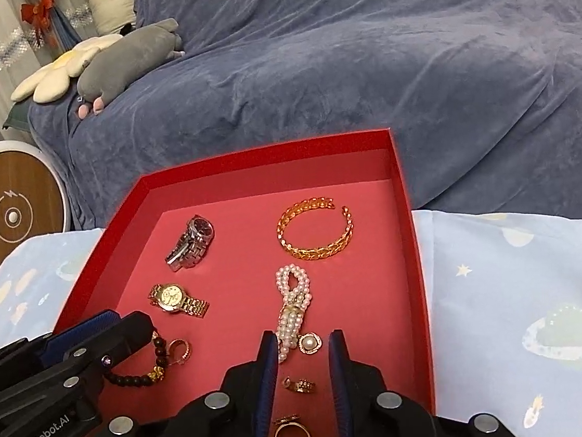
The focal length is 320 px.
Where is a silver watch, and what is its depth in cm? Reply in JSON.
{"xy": [192, 245], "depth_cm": 24.8}
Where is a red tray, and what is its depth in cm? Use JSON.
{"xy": [368, 292], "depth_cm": 19.6}
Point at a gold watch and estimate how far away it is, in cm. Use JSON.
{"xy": [169, 297], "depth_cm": 21.8}
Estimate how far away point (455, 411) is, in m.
0.133
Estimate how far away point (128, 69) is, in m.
0.809
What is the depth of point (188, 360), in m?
0.194
